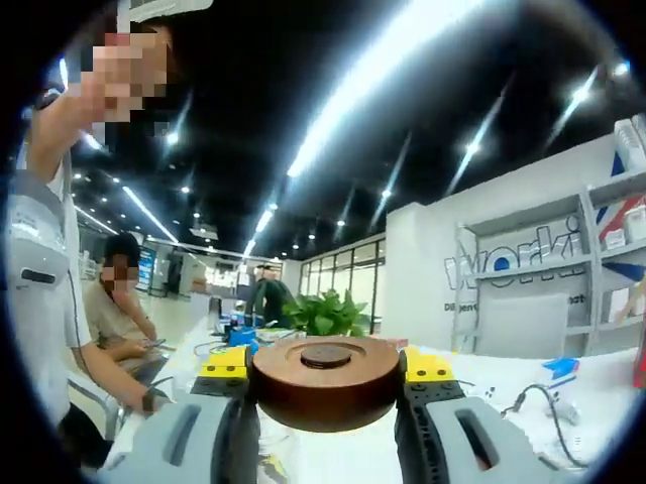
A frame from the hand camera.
* **measured depth of the green plant at column 325, row 315:** 2.6ft
* **measured depth of point column 353, row 361:** 0.3ft
* **measured depth of the round brown wooden lid at column 325, row 381:** 0.2ft
* **measured depth of point column 387, row 296:** 11.1ft
* **measured depth of point column 441, row 236:** 9.3ft
* **measured depth of point column 165, row 176:** 9.4ft
* **farther object (point column 411, row 253 | point column 300, row 231):** Point column 300, row 231
